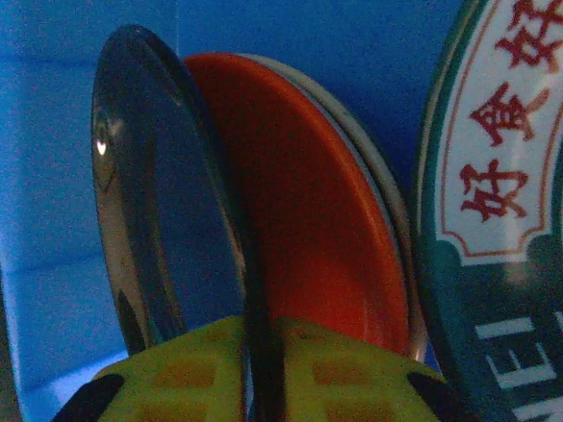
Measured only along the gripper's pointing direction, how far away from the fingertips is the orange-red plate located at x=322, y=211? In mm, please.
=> 18 mm
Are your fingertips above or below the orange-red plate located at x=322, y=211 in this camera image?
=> below
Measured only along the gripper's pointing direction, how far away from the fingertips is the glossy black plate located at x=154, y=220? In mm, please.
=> 64 mm
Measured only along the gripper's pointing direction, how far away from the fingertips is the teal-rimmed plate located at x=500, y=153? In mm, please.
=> 6 mm
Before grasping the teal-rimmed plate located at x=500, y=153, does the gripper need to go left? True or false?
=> false
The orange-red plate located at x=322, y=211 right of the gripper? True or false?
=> true
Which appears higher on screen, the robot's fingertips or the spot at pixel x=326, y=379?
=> the robot's fingertips
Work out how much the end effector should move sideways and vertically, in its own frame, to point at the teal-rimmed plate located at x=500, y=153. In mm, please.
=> right: 50 mm, up: 46 mm
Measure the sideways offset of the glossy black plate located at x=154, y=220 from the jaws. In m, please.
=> left: 0.043 m
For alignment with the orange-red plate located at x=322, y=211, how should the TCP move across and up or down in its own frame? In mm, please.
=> right: 16 mm, up: 25 mm
